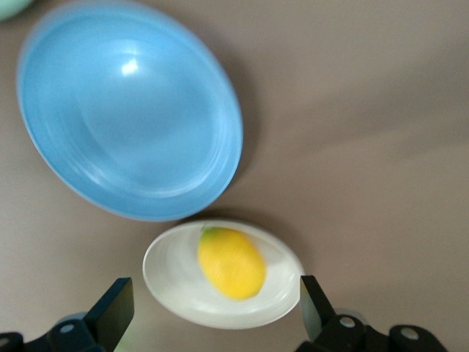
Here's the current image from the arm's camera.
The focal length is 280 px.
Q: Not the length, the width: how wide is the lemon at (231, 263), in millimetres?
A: That'd be about 62 millimetres.
